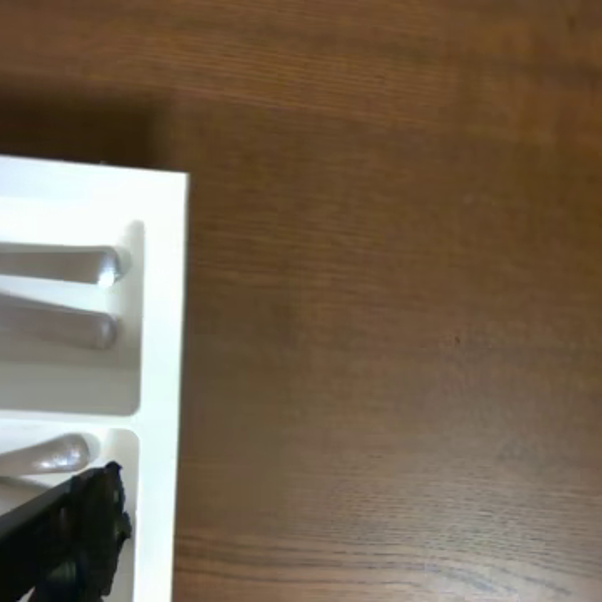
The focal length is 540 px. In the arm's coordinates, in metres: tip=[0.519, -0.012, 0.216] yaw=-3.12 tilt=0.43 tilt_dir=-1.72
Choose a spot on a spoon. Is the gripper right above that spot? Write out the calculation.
Spoon: at (74, 265)
Where the gripper would land: (350, 355)
Gap right in the picture: about -0.151 m
Gap up in the picture: about 0.049 m
Picture right, in the arm's axes = (cos(yaw), sin(yaw)) = (cos(-3.12), sin(-3.12)) = (-1.000, -0.022)
Picture up, in the arm's axes = (-sin(yaw), cos(yaw)) = (0.022, -1.000)
Move = gap right * picture right + gap up * picture up = -0.151 * (-1.000, -0.022) + 0.049 * (0.022, -1.000) = (0.152, -0.046) m
Goal = tip + move = (0.519, -0.012) + (0.152, -0.046) = (0.671, -0.058) m
Length of the move = sqrt(0.152^2 + (-0.046)^2) = 0.159 m
Lined up (within 0.02 m)? 0.159 >= 0.02, so no
